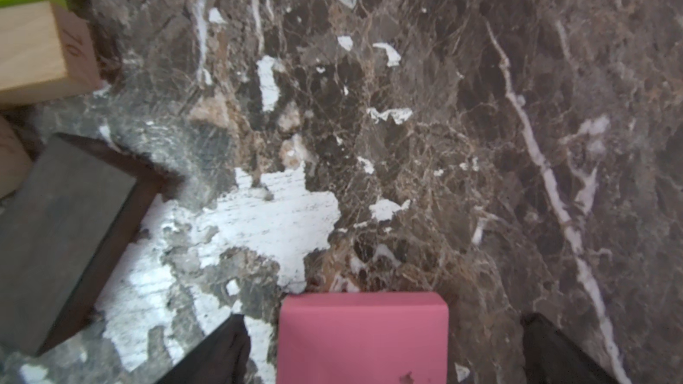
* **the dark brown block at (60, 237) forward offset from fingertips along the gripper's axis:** 1cm
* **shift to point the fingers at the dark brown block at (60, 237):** 10cm left / 3cm up
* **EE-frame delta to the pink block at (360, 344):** 1cm left / 1cm down / 0cm forward
